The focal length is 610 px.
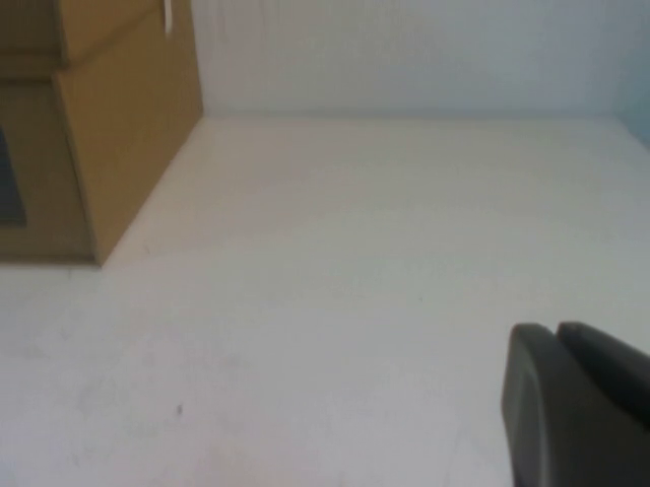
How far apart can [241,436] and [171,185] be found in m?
0.336

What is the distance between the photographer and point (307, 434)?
1.077 ft

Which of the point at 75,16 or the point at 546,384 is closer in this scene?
the point at 546,384

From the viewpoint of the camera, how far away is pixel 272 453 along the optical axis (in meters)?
0.319

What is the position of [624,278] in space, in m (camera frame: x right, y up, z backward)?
(0.219, -0.020, -0.442)

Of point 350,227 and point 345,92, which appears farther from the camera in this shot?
point 345,92

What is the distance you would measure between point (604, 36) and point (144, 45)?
49.9 cm

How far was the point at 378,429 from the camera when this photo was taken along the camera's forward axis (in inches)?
12.97

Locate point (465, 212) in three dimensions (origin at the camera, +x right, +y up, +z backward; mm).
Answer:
(130, 33, -535)

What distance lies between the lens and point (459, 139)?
2.262ft

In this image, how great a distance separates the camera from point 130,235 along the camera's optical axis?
0.520 metres

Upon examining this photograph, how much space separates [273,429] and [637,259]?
30.7cm

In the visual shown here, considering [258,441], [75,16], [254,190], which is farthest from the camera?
[254,190]

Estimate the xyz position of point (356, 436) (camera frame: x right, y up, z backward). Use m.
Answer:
(0.021, -0.099, -0.326)

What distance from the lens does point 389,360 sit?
376 millimetres

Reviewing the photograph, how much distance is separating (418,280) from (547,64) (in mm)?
403

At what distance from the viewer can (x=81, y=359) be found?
38.8 cm

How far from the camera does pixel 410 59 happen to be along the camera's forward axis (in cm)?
71.7

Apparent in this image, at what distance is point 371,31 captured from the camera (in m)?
0.704

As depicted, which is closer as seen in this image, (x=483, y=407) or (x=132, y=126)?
(x=483, y=407)

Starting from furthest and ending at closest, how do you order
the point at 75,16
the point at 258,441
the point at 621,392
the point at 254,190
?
the point at 254,190, the point at 75,16, the point at 258,441, the point at 621,392

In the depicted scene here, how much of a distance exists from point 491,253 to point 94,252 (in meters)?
0.307

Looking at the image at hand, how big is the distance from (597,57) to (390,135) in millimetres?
250
